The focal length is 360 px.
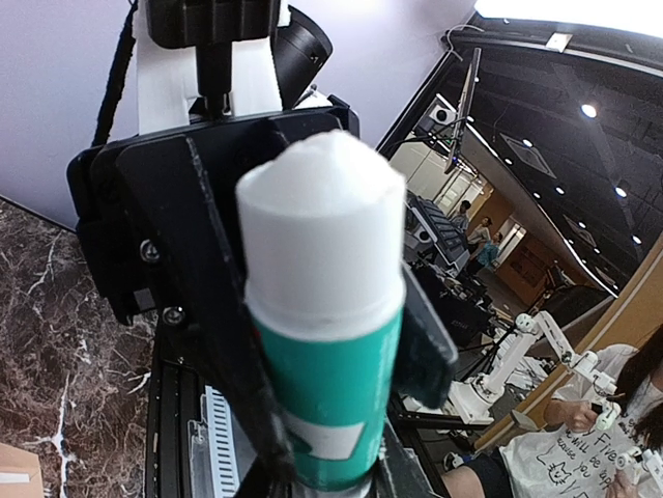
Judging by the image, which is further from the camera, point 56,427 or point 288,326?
point 56,427

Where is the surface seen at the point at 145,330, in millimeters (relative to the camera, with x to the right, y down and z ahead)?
(-290, 131, 525)

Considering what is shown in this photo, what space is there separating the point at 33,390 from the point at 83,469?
4.58 inches

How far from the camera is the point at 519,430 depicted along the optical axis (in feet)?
4.326

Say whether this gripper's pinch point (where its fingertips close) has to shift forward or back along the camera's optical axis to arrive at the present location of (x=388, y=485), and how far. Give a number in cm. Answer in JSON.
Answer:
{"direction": "back", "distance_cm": 2.6}

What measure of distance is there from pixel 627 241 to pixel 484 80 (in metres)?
3.146

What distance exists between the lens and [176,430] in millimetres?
413

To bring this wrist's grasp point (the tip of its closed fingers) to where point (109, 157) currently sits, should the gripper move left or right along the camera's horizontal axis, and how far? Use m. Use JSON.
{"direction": "left", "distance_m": 0.070}

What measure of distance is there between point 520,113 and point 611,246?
2.748m

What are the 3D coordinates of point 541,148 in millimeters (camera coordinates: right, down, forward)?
(2956, -1371, 4059)

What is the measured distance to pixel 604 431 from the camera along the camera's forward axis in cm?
64.3

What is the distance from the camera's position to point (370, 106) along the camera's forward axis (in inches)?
26.97

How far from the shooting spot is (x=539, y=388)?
6.191 feet

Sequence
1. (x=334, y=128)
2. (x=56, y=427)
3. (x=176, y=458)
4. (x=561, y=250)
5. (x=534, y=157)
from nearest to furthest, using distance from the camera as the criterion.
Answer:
1. (x=334, y=128)
2. (x=56, y=427)
3. (x=176, y=458)
4. (x=534, y=157)
5. (x=561, y=250)

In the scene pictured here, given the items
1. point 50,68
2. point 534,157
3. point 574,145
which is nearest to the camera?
point 50,68

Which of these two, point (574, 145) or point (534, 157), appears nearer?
point (574, 145)

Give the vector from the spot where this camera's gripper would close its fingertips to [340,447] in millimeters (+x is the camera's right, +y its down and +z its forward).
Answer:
(1, -17, -33)

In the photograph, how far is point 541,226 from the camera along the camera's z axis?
16.176 feet

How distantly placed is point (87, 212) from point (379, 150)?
69.0 centimetres

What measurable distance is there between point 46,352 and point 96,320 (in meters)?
0.113

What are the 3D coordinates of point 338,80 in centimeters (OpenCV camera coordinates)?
(3.0, -33.2, 64.2)

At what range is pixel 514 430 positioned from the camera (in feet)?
4.393

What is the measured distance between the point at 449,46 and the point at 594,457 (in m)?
1.061

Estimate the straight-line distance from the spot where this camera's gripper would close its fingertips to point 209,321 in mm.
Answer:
53

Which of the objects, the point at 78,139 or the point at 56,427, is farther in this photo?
the point at 78,139

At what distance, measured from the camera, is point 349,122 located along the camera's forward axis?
11.9 cm

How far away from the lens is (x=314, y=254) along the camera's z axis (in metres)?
0.042
